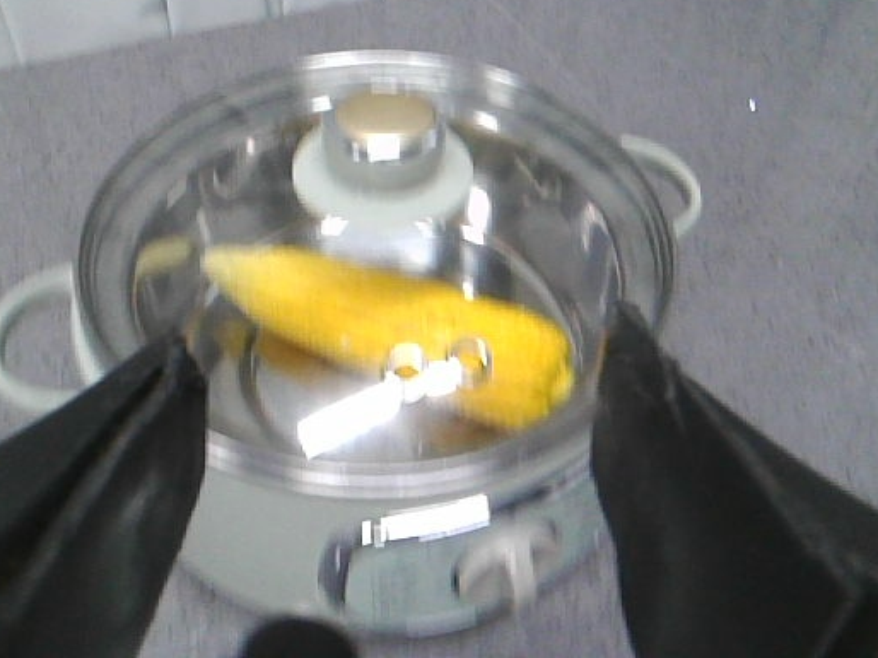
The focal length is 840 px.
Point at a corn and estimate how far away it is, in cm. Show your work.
Pixel: (344, 311)
Edges: (371, 370), (403, 275)
Size in the image = sqrt((403 - 371)^2 + (370 - 275)^2) = 100 px
Real size ≈ 4.6 cm
Depth = focal length * real size / size in the image = 840 * 4.6 / 100 = 38.6 cm
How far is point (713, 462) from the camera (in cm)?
8.7
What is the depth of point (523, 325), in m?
0.35
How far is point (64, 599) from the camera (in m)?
0.08
